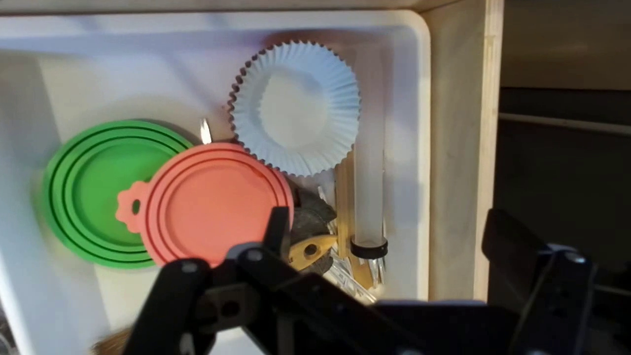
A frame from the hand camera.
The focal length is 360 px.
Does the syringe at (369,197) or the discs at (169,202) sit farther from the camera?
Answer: The syringe is the farther one.
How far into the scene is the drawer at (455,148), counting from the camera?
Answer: It's 21.9 centimetres away.
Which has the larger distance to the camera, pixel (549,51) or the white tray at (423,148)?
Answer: That would be pixel (549,51).
